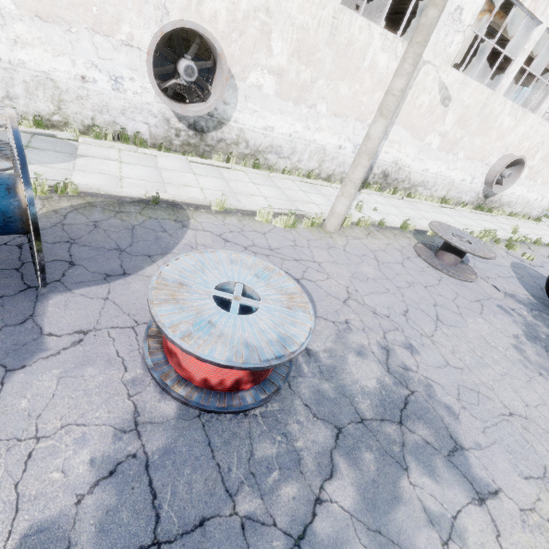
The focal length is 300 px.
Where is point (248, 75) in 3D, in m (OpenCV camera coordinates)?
(-0.84, -6.33, 9.33)

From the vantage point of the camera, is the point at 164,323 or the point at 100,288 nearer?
the point at 164,323

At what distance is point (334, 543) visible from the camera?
278 cm

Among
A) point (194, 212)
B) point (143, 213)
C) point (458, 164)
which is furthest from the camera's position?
point (458, 164)

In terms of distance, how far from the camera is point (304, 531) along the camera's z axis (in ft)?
9.11

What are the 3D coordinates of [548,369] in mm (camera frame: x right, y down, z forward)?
(5841, 2018, 6387)

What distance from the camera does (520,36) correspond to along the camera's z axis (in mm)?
15548

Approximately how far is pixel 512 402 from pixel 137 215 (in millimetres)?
7823

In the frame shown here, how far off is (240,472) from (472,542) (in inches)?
101

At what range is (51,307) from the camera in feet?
12.5

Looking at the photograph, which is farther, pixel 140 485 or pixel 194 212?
pixel 194 212

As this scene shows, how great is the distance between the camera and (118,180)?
7.04m

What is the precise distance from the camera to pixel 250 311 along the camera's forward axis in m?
4.12

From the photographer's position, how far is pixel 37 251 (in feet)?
9.96

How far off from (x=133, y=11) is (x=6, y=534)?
10.2 m

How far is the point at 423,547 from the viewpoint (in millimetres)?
2985

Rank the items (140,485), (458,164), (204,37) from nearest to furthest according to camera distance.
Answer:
(140,485) → (204,37) → (458,164)

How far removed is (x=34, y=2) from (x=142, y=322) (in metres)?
8.34

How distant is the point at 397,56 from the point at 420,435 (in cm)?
1245

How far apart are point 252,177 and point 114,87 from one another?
4702mm

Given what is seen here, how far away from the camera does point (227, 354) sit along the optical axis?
9.78 feet

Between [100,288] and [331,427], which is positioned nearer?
[331,427]

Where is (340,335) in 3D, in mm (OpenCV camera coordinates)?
(1142, 1047, 5147)
